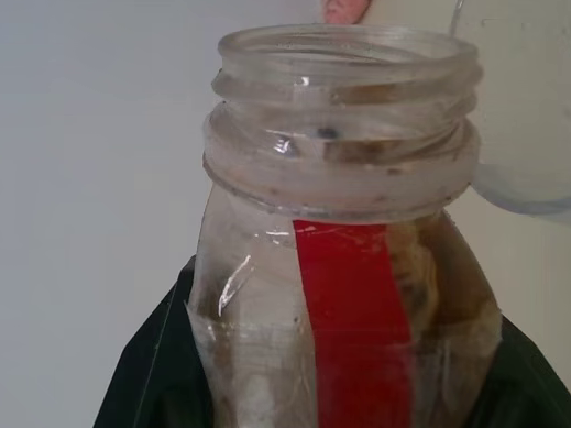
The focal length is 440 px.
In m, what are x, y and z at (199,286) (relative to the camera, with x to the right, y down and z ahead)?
(-0.014, 0.012, 0.073)

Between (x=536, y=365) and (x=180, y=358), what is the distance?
0.055m

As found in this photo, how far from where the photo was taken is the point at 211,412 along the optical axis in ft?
0.208

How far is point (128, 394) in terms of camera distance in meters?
0.059

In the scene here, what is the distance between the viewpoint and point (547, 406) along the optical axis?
0.204ft

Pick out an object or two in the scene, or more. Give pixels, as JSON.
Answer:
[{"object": "clear plastic bottle", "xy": [347, 283]}]

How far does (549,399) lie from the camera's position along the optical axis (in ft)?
0.208

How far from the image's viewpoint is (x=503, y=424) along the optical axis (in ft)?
0.212

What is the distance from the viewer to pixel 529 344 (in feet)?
0.240

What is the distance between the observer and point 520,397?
6.4 cm

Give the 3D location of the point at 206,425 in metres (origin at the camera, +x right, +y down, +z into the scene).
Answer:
(-0.011, 0.031, 0.062)

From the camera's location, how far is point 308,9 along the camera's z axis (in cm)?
70.0
